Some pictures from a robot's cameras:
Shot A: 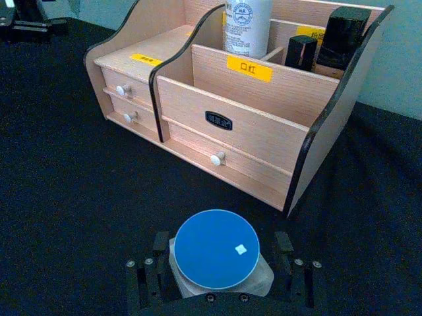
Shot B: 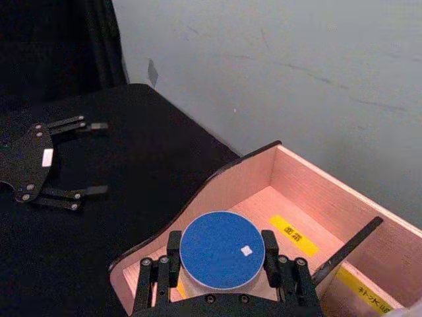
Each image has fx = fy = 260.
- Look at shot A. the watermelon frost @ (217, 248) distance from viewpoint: 159 mm.
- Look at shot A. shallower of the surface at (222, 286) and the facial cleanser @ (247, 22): The surface at (222, 286).
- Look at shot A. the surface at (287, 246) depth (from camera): 147 mm.
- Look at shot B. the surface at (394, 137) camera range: 245 mm.
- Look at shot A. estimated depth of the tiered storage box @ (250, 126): 219 mm.
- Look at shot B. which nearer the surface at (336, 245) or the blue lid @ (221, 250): The blue lid @ (221, 250).
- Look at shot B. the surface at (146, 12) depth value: 581 mm.
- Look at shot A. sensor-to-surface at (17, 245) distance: 229 mm.
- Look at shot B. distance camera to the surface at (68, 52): 735 mm.
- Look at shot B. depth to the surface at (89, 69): 792 mm.
